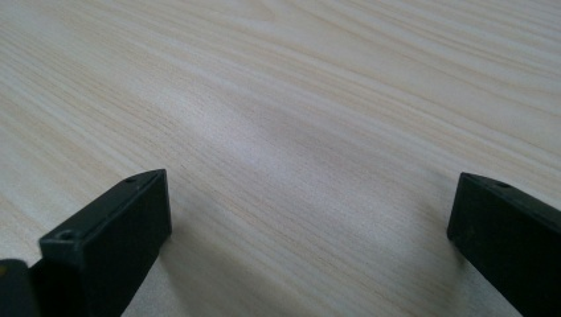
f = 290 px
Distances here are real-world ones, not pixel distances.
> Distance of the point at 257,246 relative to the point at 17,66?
Roughly 13.8 centimetres
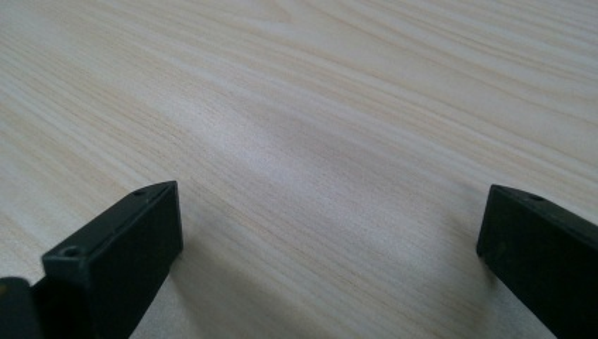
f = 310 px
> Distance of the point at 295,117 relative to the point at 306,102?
Roughly 0.9 centimetres
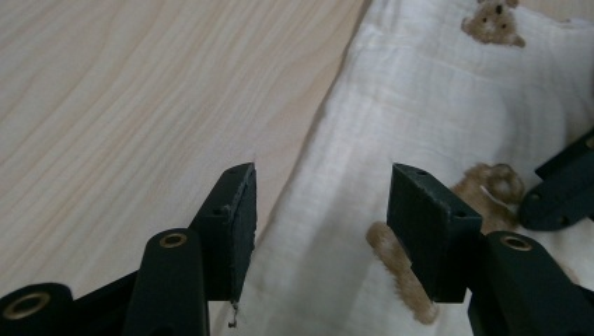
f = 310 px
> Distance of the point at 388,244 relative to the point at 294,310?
Roughly 4.7 centimetres
